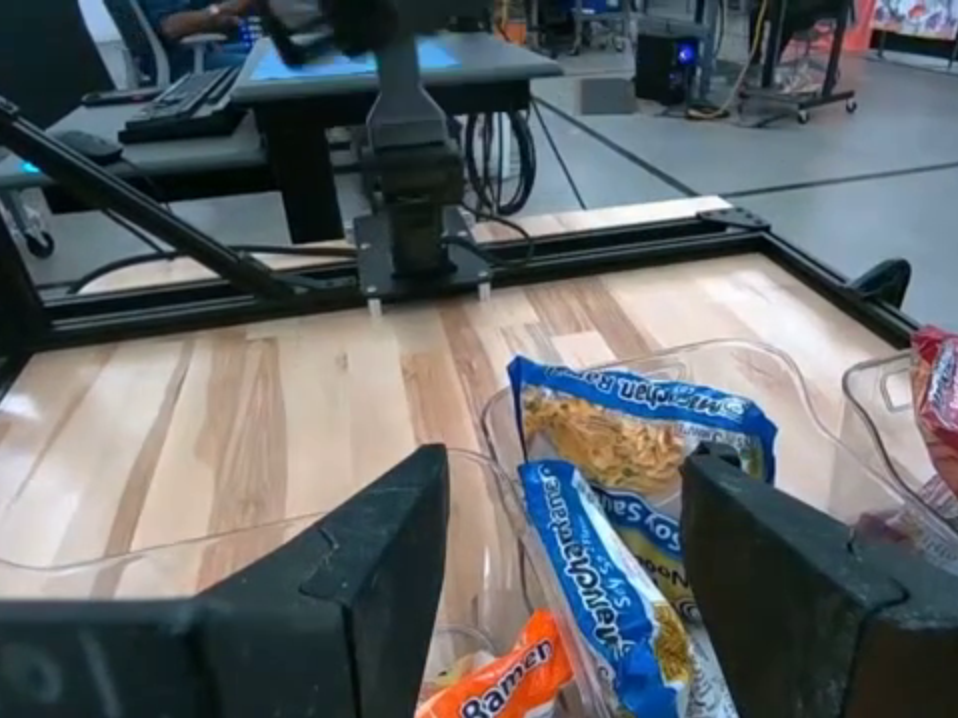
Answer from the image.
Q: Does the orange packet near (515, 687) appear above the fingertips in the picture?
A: no
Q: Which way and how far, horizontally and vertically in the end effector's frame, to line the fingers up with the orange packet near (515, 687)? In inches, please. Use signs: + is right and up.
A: (-0.3, -4.2)
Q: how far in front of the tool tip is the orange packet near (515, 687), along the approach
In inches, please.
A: 2.1
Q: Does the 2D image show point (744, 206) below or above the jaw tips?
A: above
